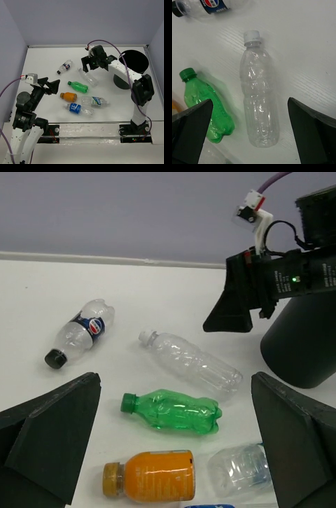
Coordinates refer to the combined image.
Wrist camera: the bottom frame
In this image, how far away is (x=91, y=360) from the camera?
50.0cm

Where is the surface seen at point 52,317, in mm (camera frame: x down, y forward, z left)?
(-42, 541, 222)

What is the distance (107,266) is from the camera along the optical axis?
0.703 m

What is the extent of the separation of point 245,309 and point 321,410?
0.278m

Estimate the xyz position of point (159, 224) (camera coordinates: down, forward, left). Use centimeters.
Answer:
(-30.3, 72.6, 2.1)

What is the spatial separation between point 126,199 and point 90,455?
556mm

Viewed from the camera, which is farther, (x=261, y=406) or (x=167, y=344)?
(x=167, y=344)

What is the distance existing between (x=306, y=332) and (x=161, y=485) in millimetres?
394

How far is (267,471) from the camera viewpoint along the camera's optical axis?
385mm

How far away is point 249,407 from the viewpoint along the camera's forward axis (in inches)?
20.83

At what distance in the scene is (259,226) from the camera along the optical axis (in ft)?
1.132

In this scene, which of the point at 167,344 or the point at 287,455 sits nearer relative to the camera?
the point at 287,455

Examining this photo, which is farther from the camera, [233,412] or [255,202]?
[233,412]

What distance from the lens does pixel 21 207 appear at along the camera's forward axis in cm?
59.2

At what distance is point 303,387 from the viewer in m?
0.608

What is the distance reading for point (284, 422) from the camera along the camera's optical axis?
9.7cm

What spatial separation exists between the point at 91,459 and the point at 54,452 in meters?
0.326

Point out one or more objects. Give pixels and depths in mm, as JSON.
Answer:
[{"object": "bin", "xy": [310, 347], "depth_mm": 530}]
